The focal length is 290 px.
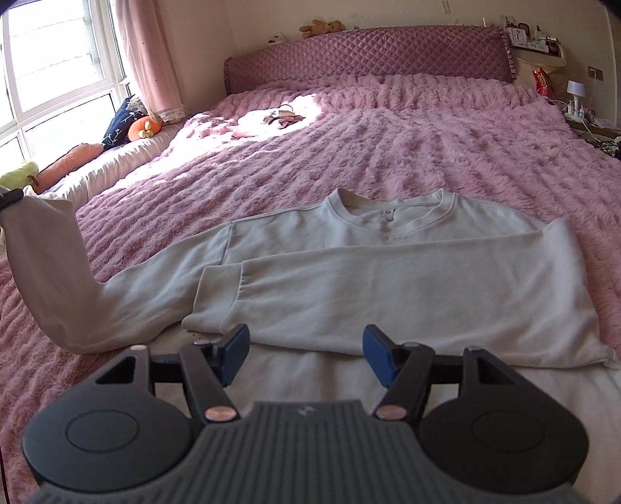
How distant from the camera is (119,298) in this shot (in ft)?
1.173

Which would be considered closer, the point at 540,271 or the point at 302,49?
the point at 540,271

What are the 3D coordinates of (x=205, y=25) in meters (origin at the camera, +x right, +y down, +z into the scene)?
(-0.750, -1.771, 1.551)

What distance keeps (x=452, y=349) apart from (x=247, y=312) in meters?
0.198

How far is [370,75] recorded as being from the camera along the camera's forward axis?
58.98 inches

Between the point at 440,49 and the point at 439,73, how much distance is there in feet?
0.569

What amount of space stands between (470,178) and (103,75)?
2.533m

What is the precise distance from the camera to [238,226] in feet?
1.462

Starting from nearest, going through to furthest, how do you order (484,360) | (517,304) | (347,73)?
1. (484,360)
2. (517,304)
3. (347,73)

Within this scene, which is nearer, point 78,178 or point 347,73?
point 78,178

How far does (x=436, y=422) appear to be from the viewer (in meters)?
0.050

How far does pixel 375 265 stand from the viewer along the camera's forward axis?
1.021 ft

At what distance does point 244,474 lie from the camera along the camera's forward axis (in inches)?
1.53

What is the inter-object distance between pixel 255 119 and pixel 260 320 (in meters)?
1.231

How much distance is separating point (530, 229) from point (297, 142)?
30.72 inches

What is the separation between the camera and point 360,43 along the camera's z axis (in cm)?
147.5

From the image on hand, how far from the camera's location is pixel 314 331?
0.830ft

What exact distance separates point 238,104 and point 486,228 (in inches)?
64.97

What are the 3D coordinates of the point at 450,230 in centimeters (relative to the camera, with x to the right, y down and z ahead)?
(18.0, -3.8, 33.1)

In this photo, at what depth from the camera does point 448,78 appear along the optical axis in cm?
131.6

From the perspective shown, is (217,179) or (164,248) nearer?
(164,248)

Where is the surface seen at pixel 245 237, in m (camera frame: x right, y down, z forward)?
(-0.088, -0.035, 0.417)

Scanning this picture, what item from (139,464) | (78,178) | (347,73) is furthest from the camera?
(347,73)
